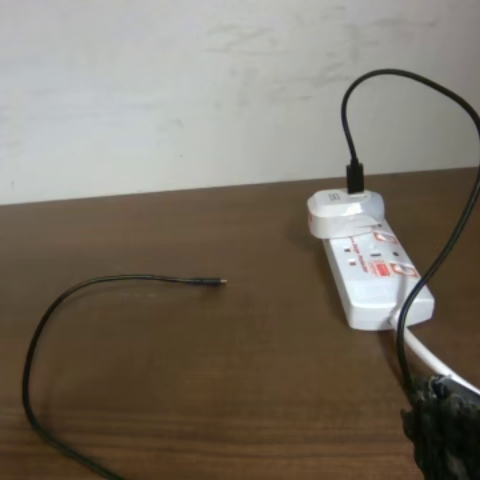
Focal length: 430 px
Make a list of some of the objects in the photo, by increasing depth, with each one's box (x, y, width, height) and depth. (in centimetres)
- white charger plug: [308, 189, 127, 142], 36.2 cm
- white power strip: [324, 220, 111, 111], 36.2 cm

